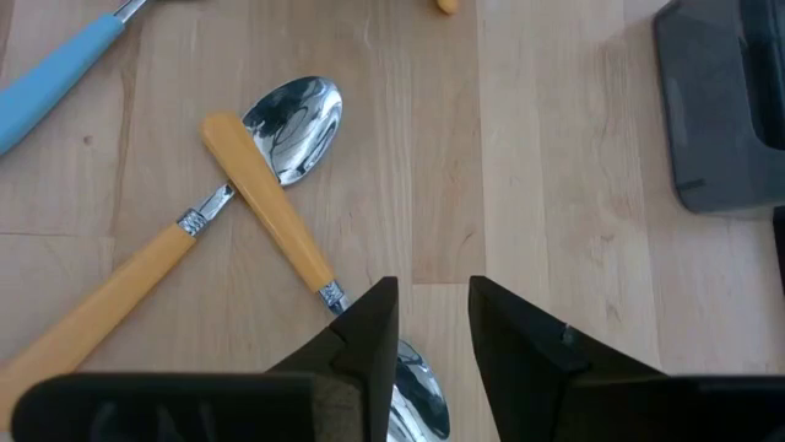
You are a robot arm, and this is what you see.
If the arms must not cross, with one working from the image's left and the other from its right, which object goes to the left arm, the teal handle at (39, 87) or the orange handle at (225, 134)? the teal handle
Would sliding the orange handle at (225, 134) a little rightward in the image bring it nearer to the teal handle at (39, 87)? no
